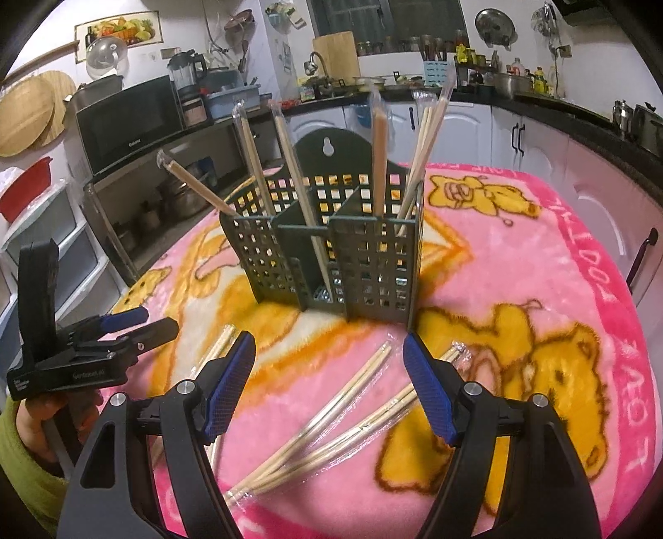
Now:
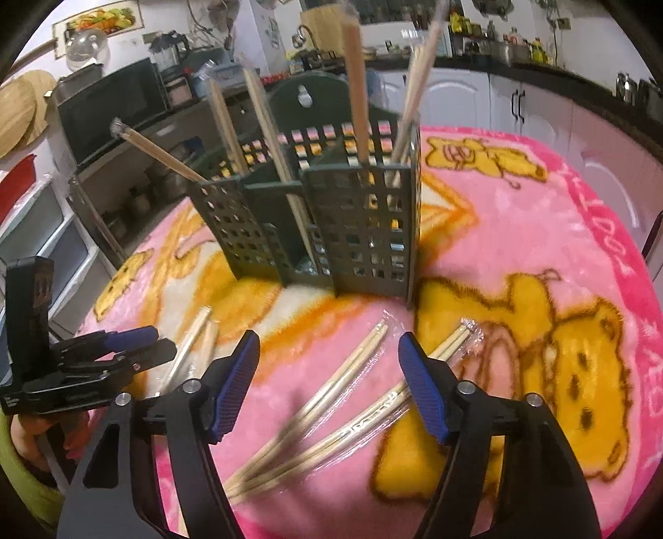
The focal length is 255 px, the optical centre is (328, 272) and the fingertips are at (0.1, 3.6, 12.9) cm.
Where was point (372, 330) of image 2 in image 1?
[378, 349]
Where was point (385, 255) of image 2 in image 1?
[391, 288]
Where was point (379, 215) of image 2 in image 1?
[388, 257]
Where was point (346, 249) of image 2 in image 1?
[359, 283]
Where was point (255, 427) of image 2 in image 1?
[276, 429]
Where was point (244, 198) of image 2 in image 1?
[275, 235]
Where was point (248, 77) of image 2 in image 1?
[278, 122]
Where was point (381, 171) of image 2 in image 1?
[392, 223]
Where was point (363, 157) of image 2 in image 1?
[378, 213]
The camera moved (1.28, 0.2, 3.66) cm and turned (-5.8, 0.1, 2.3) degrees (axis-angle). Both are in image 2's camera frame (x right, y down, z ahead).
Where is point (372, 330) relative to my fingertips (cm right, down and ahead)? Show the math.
Match in image 1: (378, 349)
Lens distortion: too large to triangulate
Depth by eye: about 17.6 cm
Right of the camera = (x - centre x) * depth / focal length = (372 - 328) * 17.6 / 255 = 3.0 cm
Down from the camera = (y - centre y) * depth / focal length = (330 - 272) * 17.6 / 255 = 4.0 cm
From the fingertips = (right, down, depth) - fingertips = (3.0, 4.0, 17.6) - (0.1, 3.6, 12.9) = (2.9, 0.4, 4.7) cm
If I closed now, would that point be between the fingertips? no
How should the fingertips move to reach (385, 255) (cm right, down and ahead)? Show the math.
Match in image 1: (391, 288)
Lens distortion: small
With the camera's turn undone = (391, 288) rotated by (5.8, -0.1, -2.3) degrees = (391, 260)
Disparity in x = 391 - 385 = 6 px, too small to triangulate
Depth by eye: about 16.2 cm
Right of the camera = (x - centre x) * depth / focal length = (385 - 328) * 16.2 / 255 = 3.6 cm
Down from the camera = (y - centre y) * depth / focal length = (255 - 272) * 16.2 / 255 = -1.1 cm
From the fingertips = (right, down, depth) - fingertips = (3.6, -1.1, 16.2) - (0.1, 3.6, 12.9) = (3.5, -4.7, 3.3) cm
If I closed now, would that point be between the fingertips? no
